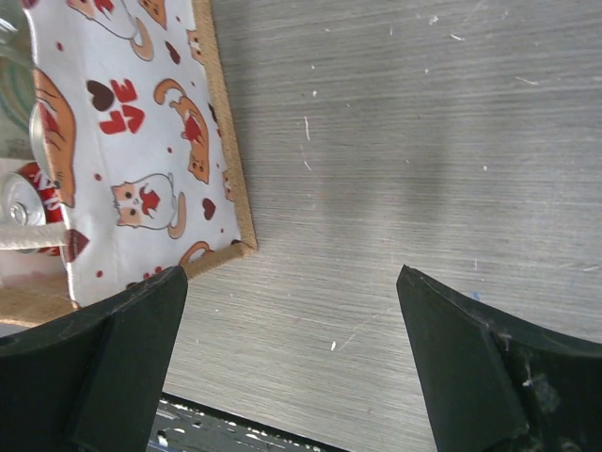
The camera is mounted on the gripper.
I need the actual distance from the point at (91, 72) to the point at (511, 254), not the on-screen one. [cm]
~26.2 cm.

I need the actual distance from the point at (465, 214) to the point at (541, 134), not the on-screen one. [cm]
~6.2 cm.

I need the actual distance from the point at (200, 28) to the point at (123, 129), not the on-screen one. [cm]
~12.4 cm.

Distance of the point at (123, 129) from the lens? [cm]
~20.0 cm.

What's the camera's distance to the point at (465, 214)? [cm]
~24.0 cm.

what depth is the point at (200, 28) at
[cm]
~27.5 cm.

